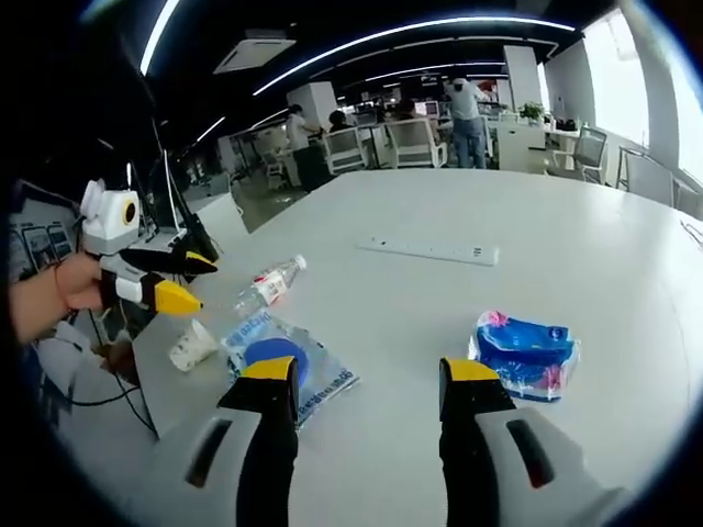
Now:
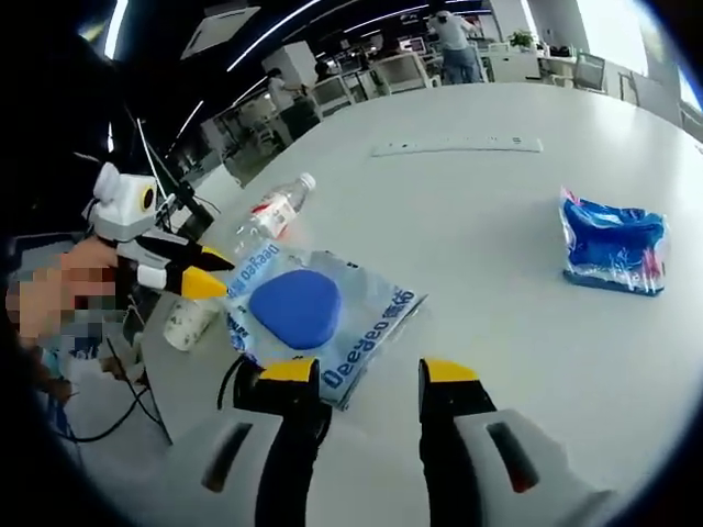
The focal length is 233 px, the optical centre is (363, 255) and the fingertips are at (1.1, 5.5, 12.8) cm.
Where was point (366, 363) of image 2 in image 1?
[314, 409]
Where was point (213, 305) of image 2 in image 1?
[213, 344]
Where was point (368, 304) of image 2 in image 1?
[324, 374]
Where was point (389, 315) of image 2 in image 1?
[334, 384]
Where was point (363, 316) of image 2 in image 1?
[319, 381]
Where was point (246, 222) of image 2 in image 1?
[247, 287]
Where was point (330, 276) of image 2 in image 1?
[304, 349]
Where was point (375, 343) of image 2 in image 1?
[321, 399]
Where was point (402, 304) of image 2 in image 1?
[344, 379]
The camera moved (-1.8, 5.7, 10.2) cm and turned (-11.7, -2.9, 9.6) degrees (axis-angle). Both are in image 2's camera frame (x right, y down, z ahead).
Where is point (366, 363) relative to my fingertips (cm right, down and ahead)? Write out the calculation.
Match in image 1: (314, 409)
Lens distortion: too large to triangulate
Estimated depth ≈ 12.1 cm
Right of the camera ≈ 0.2 cm
Down from the camera ≈ 6.1 cm
Offset = (right, down, depth) − fingertips = (0.2, 6.1, 12.1) − (1.1, 5.5, 12.8) = (-0.9, 0.6, -0.7) cm
Between the fingers? yes
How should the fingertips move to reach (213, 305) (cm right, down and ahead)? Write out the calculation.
Match in image 1: (213, 344)
Lens distortion: too large to triangulate
Estimated depth ≈ 26.4 cm
Right of the camera ≈ -20.5 cm
Down from the camera ≈ 6.8 cm
Offset = (right, down, depth) − fingertips = (-20.5, 6.8, 26.4) − (1.1, 5.5, 12.8) = (-21.6, 1.3, 13.6) cm
Between the fingers? no
